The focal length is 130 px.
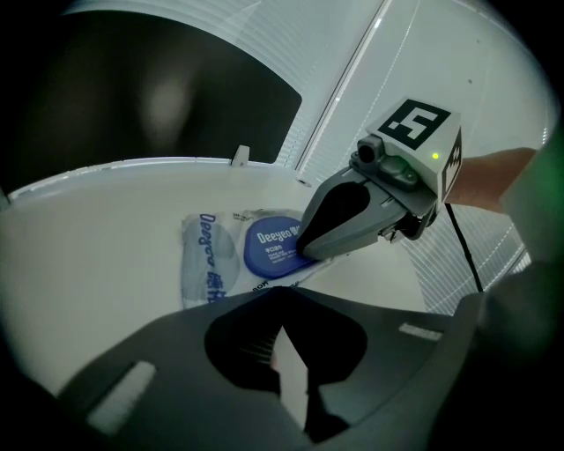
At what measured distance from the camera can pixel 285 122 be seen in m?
0.338

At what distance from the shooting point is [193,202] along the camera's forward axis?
0.564 feet

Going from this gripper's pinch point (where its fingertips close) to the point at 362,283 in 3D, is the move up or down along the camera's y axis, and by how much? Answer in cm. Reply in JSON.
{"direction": "down", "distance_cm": 4.8}

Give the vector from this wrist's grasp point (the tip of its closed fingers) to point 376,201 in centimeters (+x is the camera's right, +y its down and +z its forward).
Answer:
(8.0, -7.4, 0.0)

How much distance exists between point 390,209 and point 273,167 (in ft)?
1.384

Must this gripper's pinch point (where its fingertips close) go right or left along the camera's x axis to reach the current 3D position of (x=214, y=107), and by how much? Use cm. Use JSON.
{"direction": "left", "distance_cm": 14.3}

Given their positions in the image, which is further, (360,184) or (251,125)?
(251,125)

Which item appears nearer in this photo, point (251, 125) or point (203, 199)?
point (203, 199)

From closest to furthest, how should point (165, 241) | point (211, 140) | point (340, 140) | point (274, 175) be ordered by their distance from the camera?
point (165, 241) → point (211, 140) → point (274, 175) → point (340, 140)

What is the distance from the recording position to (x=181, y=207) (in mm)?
154

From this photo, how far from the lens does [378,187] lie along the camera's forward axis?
11.6 cm

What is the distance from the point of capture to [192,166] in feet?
0.798

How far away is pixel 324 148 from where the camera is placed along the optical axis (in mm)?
522

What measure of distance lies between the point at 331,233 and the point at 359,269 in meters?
0.161

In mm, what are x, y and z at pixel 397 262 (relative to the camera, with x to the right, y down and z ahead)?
(331, 115, 306)

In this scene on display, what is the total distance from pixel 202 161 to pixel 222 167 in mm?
52

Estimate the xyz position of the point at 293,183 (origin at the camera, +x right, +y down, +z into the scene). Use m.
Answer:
(0.033, -0.126, 0.409)

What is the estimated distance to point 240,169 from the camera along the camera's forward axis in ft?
1.081

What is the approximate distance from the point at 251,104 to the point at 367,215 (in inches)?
12.81

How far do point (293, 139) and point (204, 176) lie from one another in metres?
0.374

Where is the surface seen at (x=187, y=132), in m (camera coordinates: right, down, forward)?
(-0.190, -0.181, 0.199)

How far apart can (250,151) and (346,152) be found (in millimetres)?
390

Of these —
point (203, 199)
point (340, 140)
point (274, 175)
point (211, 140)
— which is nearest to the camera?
point (203, 199)

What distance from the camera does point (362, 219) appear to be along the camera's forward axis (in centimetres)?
10.8

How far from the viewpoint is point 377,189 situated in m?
0.116

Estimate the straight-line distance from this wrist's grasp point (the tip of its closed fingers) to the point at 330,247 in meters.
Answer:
0.047

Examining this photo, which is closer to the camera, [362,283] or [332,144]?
[362,283]
